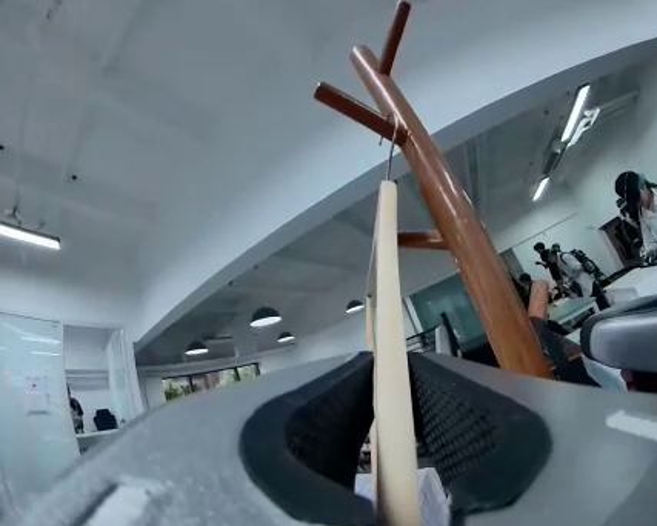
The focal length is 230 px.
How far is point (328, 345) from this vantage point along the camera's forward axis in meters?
6.166

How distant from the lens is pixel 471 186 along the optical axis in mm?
3725

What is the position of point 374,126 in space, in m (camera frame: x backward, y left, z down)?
(-0.175, -0.035, -0.116)

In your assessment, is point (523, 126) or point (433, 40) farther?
point (523, 126)

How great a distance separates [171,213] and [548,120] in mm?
5511

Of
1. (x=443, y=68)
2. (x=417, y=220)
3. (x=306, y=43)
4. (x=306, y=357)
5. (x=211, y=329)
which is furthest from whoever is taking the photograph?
(x=306, y=357)

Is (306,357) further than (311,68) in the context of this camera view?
Yes

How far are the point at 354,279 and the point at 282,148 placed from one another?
15.415 feet

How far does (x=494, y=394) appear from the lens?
56 mm

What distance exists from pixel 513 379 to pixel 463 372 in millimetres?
20

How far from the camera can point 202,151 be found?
2.187 metres

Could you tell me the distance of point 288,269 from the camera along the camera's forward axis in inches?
195.93

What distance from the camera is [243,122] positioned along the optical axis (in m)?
1.879

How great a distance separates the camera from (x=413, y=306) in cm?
603.7

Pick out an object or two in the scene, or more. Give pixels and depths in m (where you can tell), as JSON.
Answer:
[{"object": "brown coat rack", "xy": [459, 223], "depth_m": 0.141}, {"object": "pale wooden clothes hanger", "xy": [390, 360]}]

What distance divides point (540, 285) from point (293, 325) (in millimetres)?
6846

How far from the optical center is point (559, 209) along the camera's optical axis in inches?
152.00

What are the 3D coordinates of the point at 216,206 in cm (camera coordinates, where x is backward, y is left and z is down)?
(-195.1, 97.9, -46.4)
